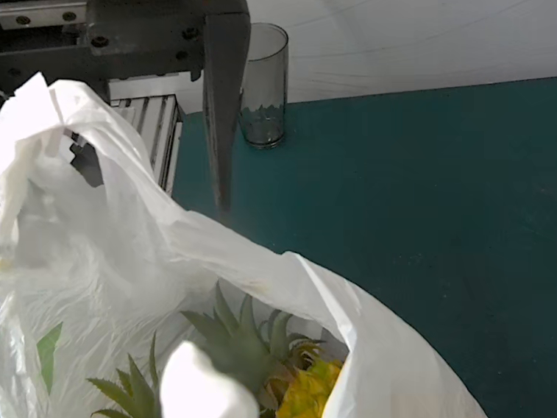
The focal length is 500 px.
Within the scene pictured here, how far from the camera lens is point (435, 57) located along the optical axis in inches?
29.07

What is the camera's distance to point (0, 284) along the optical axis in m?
0.17

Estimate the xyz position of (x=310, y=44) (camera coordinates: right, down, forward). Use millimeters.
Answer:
(44, -225, 717)

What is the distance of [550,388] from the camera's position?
47.6cm

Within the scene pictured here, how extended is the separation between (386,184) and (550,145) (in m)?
0.22

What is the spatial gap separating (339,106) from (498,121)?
21.3 centimetres

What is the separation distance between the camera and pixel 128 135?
0.575 feet

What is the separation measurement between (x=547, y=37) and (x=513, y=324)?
16.30 inches

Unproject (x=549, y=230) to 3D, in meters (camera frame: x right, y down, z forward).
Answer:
(0.290, 0.019, 0.588)

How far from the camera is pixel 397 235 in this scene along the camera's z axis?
1.934 ft

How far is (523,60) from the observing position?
2.461 feet

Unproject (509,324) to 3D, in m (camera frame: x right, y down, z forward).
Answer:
(0.216, 0.100, 0.517)

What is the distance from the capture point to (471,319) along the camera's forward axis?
520 mm

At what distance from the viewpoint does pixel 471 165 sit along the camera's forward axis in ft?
2.17

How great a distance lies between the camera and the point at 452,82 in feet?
2.52
